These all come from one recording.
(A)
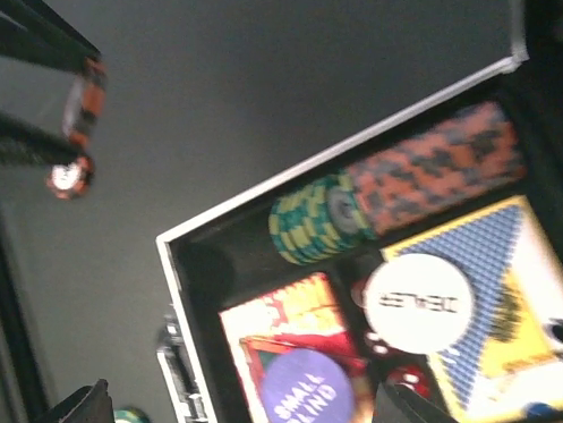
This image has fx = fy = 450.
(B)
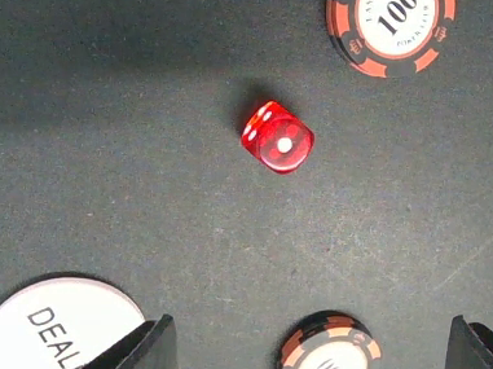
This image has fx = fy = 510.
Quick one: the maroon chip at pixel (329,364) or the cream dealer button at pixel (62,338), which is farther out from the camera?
The maroon chip.
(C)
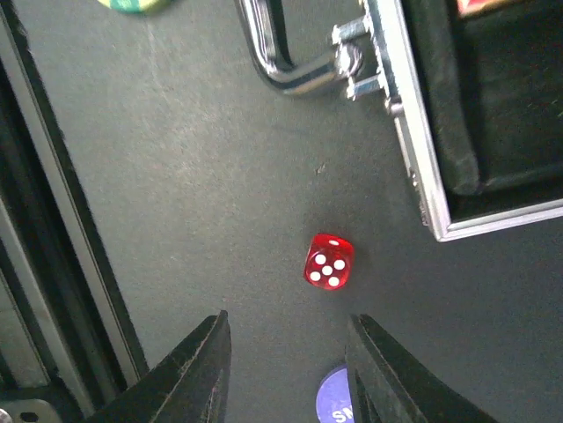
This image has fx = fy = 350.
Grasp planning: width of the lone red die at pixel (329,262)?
Approximately 1.6 centimeters.
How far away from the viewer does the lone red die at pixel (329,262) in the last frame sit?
Approximately 12.2 centimeters.
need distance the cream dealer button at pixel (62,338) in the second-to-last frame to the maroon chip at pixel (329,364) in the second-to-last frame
Approximately 9.0 centimeters.
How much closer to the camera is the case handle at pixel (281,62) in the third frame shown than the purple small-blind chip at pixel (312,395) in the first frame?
10.0 centimeters.
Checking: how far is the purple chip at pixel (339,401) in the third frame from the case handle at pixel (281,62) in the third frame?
Approximately 14.2 centimeters.
